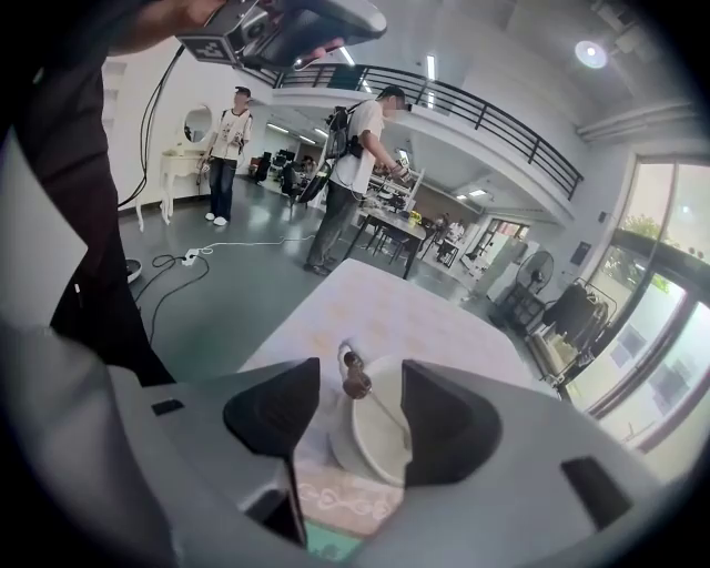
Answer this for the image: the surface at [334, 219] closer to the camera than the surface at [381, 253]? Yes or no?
Yes
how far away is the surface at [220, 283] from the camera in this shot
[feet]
~3.5 feet
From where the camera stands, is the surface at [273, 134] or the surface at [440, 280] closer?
The surface at [440, 280]
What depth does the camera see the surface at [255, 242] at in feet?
~5.6 feet
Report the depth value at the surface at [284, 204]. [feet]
~11.0 feet
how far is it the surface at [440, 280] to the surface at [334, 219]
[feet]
~8.9 feet
